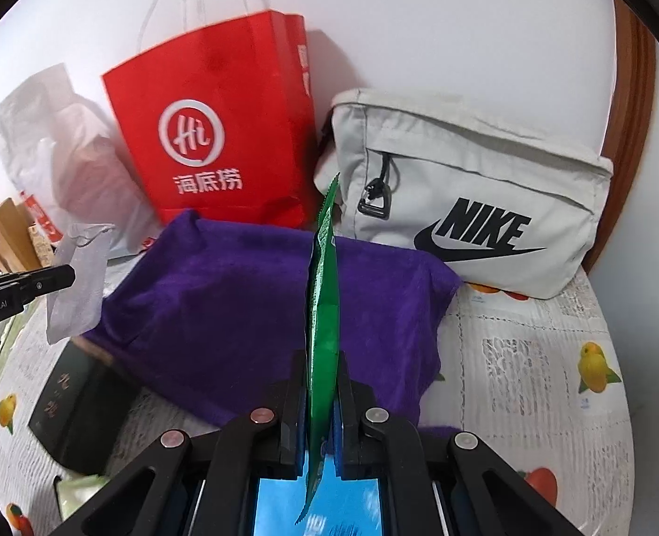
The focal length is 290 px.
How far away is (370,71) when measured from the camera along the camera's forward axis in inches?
12.29

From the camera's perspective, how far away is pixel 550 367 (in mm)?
217

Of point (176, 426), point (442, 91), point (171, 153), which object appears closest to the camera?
point (176, 426)

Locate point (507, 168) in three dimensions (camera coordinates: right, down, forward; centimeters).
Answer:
(17.2, -9.8, 22.8)

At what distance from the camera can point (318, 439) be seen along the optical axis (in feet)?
0.27

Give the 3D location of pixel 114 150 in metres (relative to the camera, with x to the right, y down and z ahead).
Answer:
(-0.349, -0.201, 0.349)

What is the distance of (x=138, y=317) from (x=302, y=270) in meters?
0.20

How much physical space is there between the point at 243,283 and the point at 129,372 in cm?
15.8

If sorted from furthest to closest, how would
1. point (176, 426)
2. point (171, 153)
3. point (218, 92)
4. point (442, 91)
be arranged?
point (442, 91) > point (171, 153) > point (218, 92) > point (176, 426)

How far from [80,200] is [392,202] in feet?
1.31

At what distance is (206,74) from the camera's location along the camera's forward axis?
0.22 metres

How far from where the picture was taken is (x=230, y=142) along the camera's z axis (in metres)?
0.28

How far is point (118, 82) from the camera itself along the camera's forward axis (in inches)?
8.69

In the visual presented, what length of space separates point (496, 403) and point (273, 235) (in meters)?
0.29

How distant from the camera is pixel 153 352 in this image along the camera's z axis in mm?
248

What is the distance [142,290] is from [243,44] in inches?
11.74

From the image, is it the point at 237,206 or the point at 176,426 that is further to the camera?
the point at 237,206

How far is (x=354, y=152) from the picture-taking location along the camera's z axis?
0.917ft

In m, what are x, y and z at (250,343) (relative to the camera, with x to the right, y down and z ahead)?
(-0.075, 0.070, 0.259)

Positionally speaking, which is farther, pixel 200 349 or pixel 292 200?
pixel 292 200

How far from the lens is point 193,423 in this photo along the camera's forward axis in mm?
207

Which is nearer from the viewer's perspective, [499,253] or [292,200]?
[499,253]

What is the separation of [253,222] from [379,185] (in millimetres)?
166
